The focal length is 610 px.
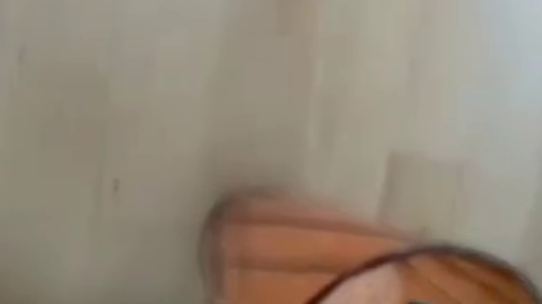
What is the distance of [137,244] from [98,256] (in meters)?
0.019

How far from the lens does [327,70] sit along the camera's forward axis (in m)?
0.308

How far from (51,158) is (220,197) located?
0.265ft

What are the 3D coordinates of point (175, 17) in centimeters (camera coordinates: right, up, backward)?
(-4.3, 6.0, -28.1)

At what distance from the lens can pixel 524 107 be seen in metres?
0.348

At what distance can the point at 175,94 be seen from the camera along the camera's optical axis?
0.936 feet

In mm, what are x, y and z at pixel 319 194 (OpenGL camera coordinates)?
(25, -22, -314)

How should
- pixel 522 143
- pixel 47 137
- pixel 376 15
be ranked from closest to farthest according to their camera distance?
pixel 47 137
pixel 376 15
pixel 522 143

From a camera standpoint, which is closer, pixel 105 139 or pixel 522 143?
pixel 105 139

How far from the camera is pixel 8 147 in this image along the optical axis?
0.867ft

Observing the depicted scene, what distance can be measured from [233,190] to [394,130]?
0.092m

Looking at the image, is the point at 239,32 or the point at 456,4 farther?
the point at 456,4

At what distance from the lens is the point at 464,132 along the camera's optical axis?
337 millimetres

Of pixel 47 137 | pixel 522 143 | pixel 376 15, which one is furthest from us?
pixel 522 143

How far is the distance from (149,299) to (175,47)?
4.76 inches

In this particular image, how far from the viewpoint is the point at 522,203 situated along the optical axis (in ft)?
1.167

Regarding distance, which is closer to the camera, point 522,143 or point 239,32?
point 239,32

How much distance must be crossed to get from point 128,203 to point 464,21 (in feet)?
0.645

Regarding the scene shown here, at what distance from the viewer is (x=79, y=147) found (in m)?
0.274

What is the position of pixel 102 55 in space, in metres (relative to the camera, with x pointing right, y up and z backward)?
(-0.075, 0.042, -0.273)

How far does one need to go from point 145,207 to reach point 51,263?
51 millimetres

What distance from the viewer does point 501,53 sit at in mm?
339

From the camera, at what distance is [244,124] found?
298mm
